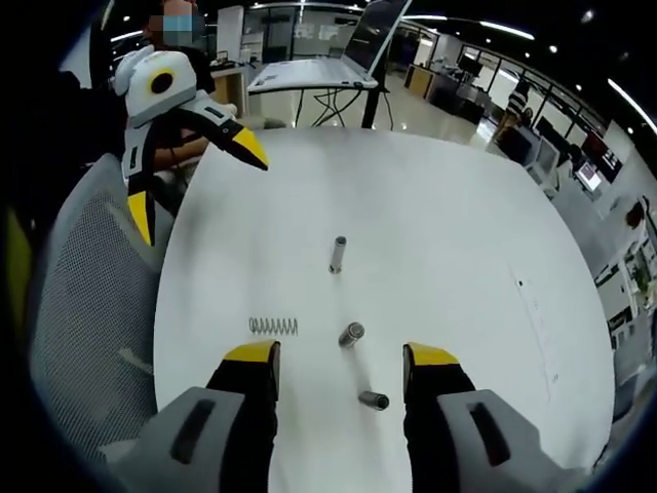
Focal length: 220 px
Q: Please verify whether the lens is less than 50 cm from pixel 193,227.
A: Yes
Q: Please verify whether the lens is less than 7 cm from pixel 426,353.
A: No
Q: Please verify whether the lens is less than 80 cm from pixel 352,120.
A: No
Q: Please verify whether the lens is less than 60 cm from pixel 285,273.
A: Yes
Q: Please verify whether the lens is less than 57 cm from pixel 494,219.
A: Yes
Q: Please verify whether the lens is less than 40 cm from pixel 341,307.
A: Yes
